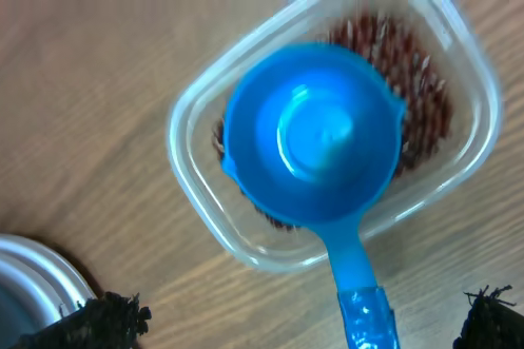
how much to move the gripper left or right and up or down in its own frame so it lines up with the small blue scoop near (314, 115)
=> 0.2 in to the right / 1.1 in up.
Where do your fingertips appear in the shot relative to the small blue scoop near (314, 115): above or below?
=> Below.
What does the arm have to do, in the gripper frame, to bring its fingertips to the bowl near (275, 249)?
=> 0.6 in to the left / 1.6 in down / 3.5 in forward.
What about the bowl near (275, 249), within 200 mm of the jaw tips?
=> Yes.
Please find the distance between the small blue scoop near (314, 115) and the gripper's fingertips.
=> 4.8 in.
